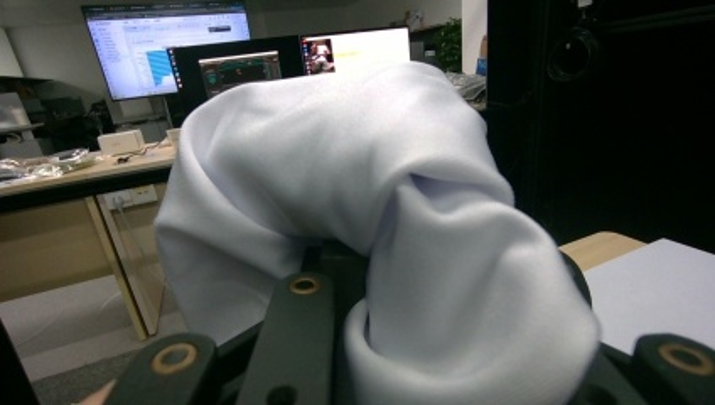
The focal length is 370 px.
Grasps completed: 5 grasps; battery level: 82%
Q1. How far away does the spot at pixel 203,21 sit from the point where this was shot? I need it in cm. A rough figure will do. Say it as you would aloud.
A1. Three hundred eighty-eight centimetres.

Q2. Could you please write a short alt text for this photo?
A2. A robot gripper holds a bunched-up piece of fabric in an office, with desks and lit screens behind it.

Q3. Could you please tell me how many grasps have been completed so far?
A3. So far, 5 grasps have been completed.

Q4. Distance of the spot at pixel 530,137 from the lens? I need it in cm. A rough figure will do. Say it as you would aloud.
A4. One hundred forty centimetres.

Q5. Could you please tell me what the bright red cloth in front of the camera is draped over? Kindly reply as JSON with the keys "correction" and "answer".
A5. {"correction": "The cloth is not bright red; it is a plain white or pale grey.", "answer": "It is draped over the dark gripper at the front of the view."}

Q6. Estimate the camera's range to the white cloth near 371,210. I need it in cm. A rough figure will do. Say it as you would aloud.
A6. Seven centimetres.

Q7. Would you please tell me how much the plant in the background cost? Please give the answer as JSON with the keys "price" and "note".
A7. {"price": null, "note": "I'm sorry, but the price of the plant can't be told from a photo."}

